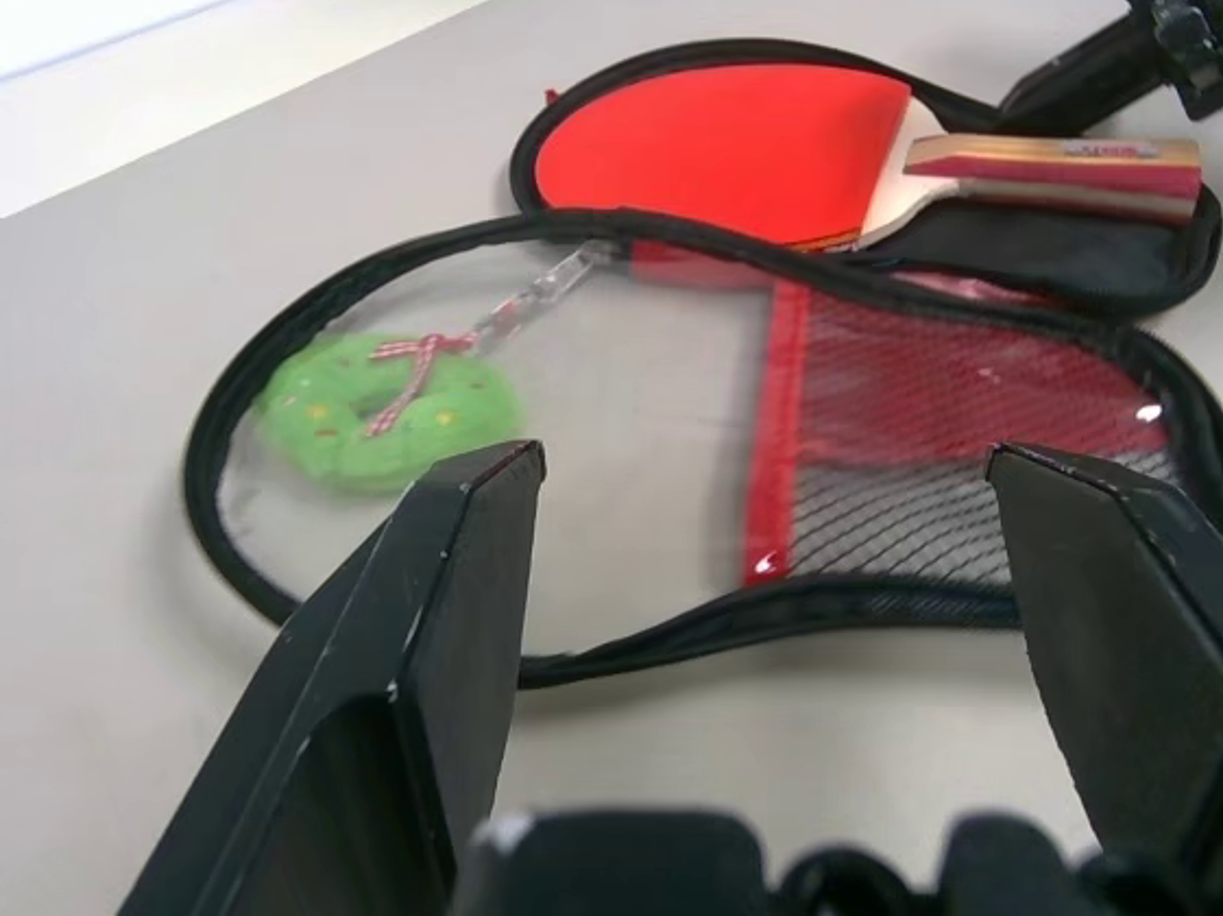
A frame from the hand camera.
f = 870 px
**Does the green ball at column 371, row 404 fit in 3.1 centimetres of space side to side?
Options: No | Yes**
No

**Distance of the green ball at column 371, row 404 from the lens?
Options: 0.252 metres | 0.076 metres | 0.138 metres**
0.252 metres

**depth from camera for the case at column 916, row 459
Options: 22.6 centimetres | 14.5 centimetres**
22.6 centimetres

